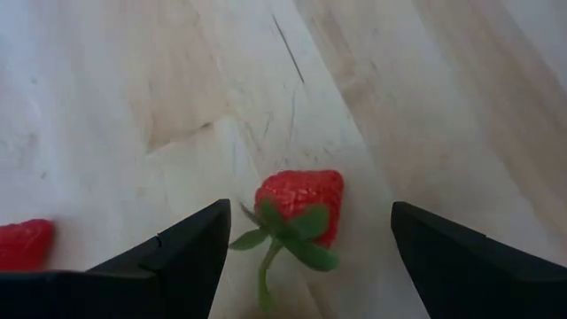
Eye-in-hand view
From the tips of the fingers, how far is it to the red strawberry seen at [27, 237] (mm)? -> 121
